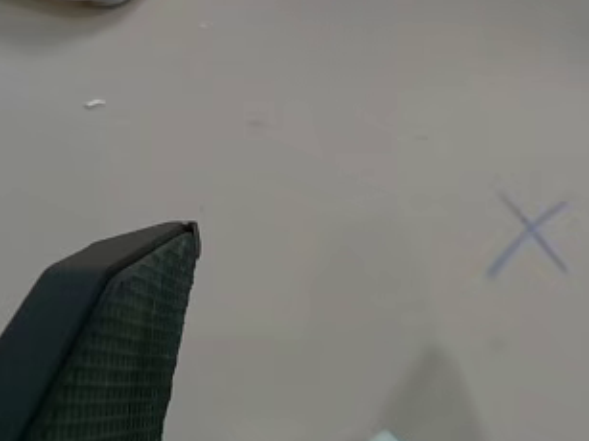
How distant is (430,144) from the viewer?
175mm

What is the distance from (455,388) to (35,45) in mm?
155

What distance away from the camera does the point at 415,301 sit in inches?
5.78

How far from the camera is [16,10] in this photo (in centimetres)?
23.4

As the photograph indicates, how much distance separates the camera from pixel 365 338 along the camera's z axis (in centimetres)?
14.3

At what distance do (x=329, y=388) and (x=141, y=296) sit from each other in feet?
0.199

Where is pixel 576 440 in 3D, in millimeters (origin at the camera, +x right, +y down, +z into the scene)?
(48, 37, 124)

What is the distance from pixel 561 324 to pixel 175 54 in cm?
12.8

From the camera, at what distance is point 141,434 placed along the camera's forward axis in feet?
0.278

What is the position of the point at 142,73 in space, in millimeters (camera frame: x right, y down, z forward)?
(-40, -39, 207)

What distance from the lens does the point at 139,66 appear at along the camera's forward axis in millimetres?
210

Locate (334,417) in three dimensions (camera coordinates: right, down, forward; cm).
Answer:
(0.7, 3.4, 13.3)

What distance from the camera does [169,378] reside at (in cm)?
9.6

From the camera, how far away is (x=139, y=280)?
0.084 m

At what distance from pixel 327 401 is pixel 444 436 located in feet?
0.070

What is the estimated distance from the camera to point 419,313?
0.475 ft

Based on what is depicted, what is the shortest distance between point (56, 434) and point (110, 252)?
2.4 cm
